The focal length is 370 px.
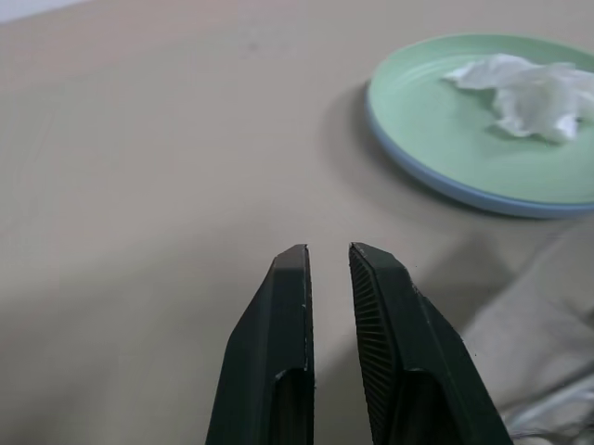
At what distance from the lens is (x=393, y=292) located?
0.07 meters

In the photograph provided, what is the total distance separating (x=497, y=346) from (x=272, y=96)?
24.1 centimetres

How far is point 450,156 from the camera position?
242 millimetres

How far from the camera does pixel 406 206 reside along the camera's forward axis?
0.22 meters

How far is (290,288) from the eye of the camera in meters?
0.07

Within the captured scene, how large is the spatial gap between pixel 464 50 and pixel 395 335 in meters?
0.33

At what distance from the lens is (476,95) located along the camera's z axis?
0.932 ft

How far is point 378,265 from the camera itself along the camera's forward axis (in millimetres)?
79

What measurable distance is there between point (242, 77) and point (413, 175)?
0.600 ft

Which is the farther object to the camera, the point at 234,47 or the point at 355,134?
the point at 234,47

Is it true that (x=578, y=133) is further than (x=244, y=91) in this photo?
No

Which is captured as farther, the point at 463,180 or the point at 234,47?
the point at 234,47

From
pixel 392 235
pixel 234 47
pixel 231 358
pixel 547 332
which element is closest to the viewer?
pixel 231 358

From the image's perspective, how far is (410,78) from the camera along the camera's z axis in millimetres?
300

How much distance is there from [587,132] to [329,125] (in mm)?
178

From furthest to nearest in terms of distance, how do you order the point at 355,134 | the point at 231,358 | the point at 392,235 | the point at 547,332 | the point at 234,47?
the point at 234,47, the point at 355,134, the point at 392,235, the point at 547,332, the point at 231,358

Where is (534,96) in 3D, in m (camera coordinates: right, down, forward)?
(0.165, -0.089, 0.252)

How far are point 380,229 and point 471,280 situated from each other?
0.06 meters

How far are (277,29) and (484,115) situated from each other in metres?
0.24

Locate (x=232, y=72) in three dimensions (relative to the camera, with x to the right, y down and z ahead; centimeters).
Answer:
(-5.9, -13.9, 33.4)

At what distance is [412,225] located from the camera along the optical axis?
211 millimetres

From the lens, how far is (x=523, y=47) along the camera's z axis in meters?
0.30

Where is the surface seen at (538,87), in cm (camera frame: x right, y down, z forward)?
(17.0, -9.6, 25.5)
